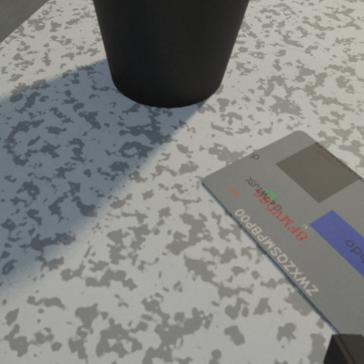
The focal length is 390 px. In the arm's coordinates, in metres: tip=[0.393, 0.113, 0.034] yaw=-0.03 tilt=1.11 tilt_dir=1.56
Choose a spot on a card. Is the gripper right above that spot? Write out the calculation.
Card: at (314, 228)
Spot straight below the gripper: (135, 359)
Gap right in the image ~ 0.061 m
Gap up in the image ~ 0.045 m
Image right, in the arm's axes = (cos(yaw), sin(yaw)) = (cos(-0.03), sin(-0.03)) = (1.000, -0.030)
Image up, in the arm's axes = (-sin(yaw), cos(yaw)) = (0.030, 1.000)
Move = gap right * image right + gap up * image up = 0.061 * (1.000, -0.030) + 0.045 * (0.030, 1.000) = (0.062, 0.043) m
Goal = tip + move = (0.393, 0.113) + (0.062, 0.043) = (0.455, 0.156) m
Distance to move = sqrt(0.062**2 + 0.043**2) = 0.075 m
Lined up (within 0.02 m)? 0.075 >= 0.02, so no
